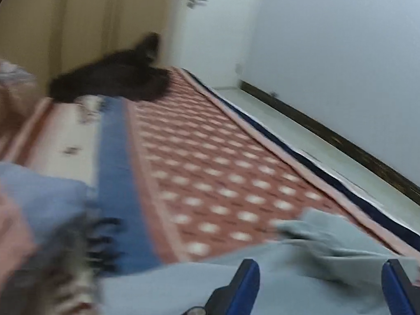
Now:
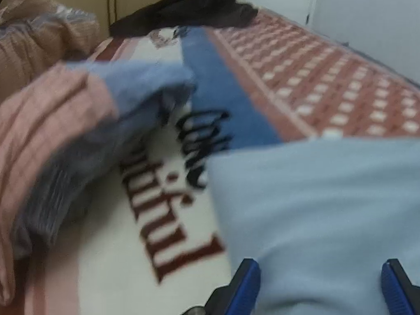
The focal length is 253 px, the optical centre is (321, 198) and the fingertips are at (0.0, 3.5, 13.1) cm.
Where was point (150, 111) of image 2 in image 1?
[59, 241]
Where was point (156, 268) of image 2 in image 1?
out of view
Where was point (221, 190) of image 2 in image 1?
[113, 311]
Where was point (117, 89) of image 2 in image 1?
[34, 223]
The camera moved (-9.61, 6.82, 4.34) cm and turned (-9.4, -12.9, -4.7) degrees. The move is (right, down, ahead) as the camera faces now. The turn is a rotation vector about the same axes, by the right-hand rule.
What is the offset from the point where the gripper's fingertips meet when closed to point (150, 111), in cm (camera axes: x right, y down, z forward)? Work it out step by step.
Same point in image 1: (59, 241)
Lens distortion: too large to triangulate
Depth by eye ≈ 17.3 cm
Right of the camera ≈ -14.8 cm
Down from the camera ≈ -7.6 cm
From the fingertips = (right, down, depth) − fingertips = (-14.8, -7.6, 17.3) − (0.0, 3.5, 13.1) = (-14.8, -11.1, 4.2) cm
Between the fingers? no
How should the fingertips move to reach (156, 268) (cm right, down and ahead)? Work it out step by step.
Same point in image 1: out of view, so can't triangulate
Depth by eye ≈ 14.2 cm
Right of the camera ≈ -11.4 cm
Down from the camera ≈ 4.8 cm
From the fingertips = (right, down, depth) − fingertips = (-11.4, 4.8, 14.2) − (0.0, 3.5, 13.1) = (-11.4, 1.3, 1.1) cm
Between the fingers? no
